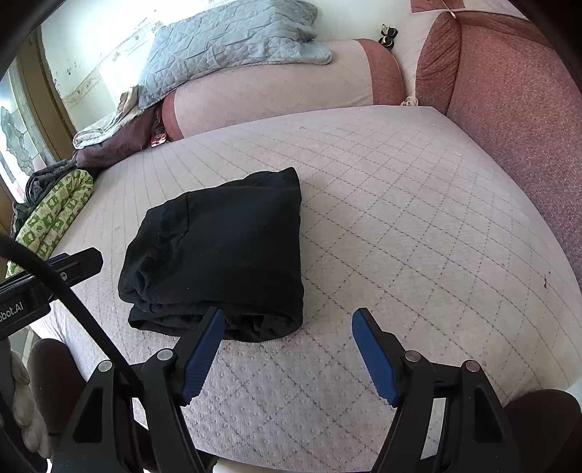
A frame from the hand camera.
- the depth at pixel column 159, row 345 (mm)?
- Roughly 182 millimetres.
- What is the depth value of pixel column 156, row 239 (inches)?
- Around 8.3 inches.
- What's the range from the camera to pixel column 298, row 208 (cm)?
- I'd say 22.5 centimetres.
